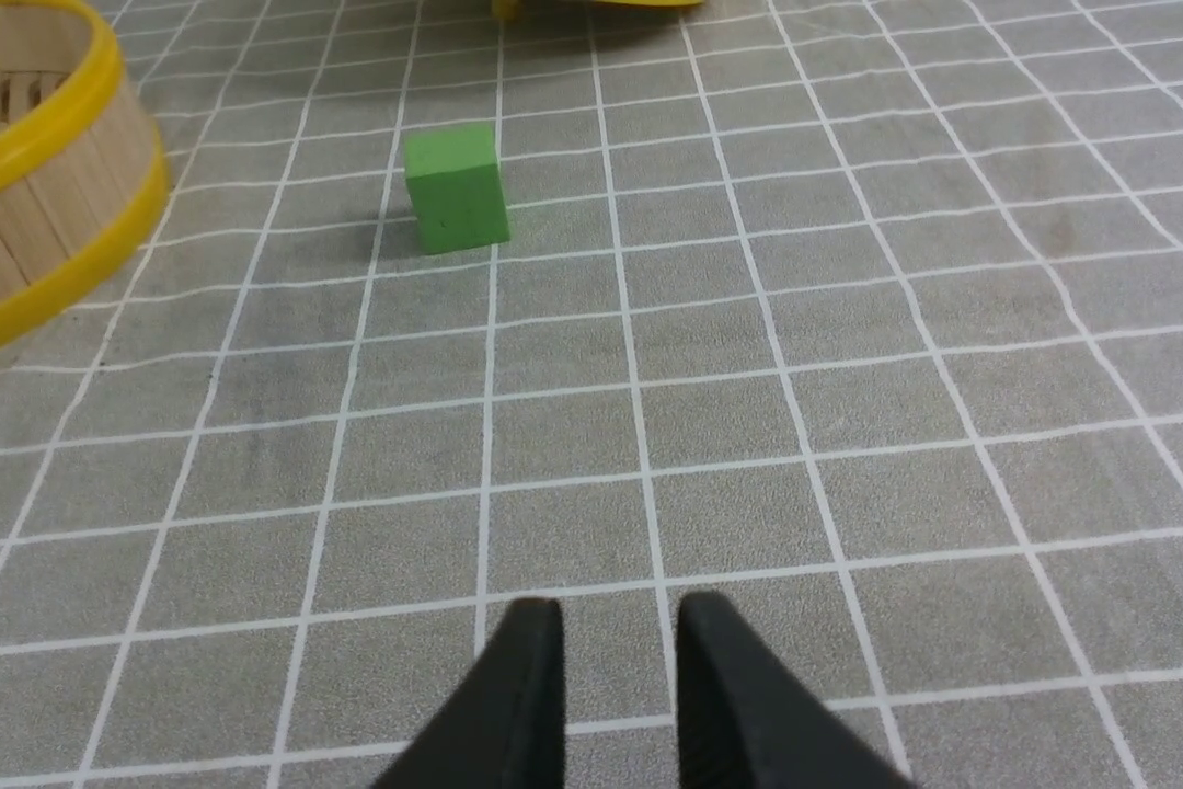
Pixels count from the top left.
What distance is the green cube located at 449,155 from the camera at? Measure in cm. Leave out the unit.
38.9
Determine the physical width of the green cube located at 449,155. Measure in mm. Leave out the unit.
35
